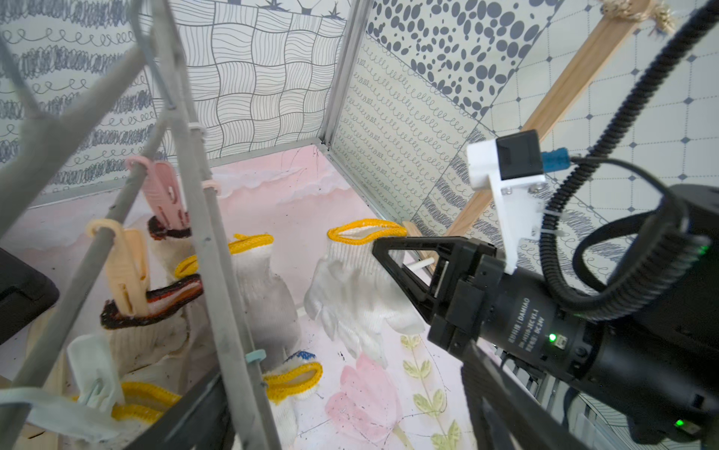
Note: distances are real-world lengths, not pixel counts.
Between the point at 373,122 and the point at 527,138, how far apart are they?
487 millimetres

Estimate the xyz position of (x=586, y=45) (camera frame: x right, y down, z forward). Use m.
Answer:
(0.233, -0.163, 0.253)

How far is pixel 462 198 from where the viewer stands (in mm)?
515

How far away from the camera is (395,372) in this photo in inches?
15.64

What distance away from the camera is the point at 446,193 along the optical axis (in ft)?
1.764

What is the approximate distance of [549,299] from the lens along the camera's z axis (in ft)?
0.517

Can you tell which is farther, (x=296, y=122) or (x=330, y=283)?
(x=296, y=122)

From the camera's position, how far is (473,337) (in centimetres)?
15.4

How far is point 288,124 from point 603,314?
25.26 inches

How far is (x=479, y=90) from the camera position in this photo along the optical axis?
428 mm

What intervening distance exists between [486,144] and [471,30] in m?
0.341

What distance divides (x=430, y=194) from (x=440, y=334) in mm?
436

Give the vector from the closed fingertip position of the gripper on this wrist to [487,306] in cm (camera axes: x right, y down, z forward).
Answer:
(7.9, -0.1, 5.6)

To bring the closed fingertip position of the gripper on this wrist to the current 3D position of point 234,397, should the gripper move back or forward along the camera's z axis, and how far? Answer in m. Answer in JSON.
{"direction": "back", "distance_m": 0.023}

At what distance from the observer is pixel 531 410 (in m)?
0.064

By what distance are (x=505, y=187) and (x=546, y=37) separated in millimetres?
317

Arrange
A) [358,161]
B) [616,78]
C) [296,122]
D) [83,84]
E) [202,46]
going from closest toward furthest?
1. [616,78]
2. [83,84]
3. [202,46]
4. [296,122]
5. [358,161]

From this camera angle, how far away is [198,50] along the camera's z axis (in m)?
0.406

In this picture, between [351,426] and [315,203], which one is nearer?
[351,426]

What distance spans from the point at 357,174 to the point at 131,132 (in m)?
0.490

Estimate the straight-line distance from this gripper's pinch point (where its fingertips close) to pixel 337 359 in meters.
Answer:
0.324

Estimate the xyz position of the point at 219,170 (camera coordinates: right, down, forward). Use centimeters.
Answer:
(-28.1, -9.3, 52.6)

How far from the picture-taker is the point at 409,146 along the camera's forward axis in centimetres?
56.8

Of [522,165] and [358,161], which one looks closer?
[522,165]

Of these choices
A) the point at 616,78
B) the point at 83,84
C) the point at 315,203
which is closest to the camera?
the point at 616,78

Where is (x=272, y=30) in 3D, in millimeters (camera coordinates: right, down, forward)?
(-150, -321, 459)

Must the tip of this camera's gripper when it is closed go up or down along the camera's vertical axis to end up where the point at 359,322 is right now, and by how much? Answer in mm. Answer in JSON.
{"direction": "down", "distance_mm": 56}
